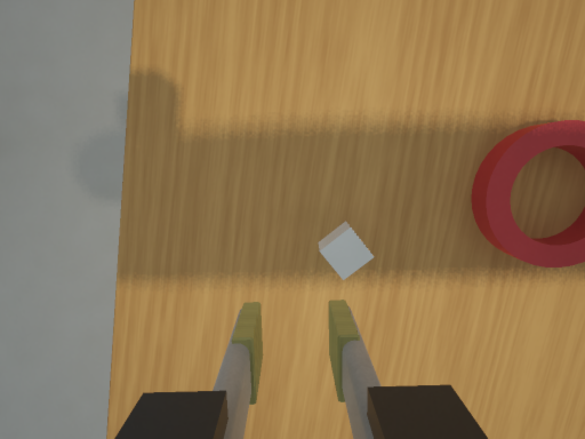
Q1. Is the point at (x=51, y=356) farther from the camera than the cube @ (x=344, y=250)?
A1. Yes.

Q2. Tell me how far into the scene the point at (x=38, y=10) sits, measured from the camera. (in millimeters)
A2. 1015 millimeters.

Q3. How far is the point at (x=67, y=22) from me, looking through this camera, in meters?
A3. 1.016 meters.

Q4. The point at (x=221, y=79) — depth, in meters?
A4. 0.280 meters.

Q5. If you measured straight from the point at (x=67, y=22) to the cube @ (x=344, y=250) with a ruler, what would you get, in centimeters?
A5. 119.1 centimeters.

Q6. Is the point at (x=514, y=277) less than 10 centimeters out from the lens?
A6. No.

